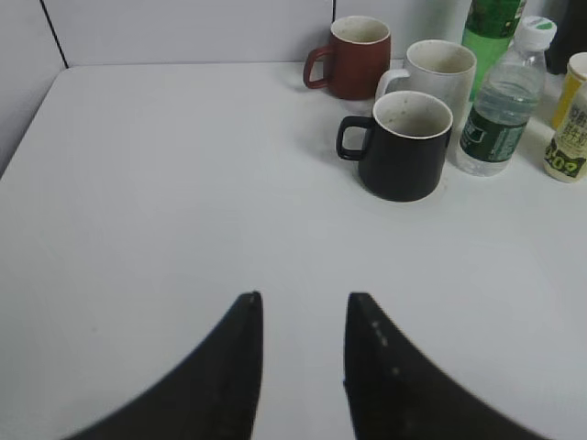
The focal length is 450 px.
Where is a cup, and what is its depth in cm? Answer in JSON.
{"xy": [400, 159], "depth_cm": 44.4}
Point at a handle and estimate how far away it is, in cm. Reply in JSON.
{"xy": [325, 50], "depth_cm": 58.3}
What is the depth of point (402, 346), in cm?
8.9
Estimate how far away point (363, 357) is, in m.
0.095
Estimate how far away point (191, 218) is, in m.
0.463
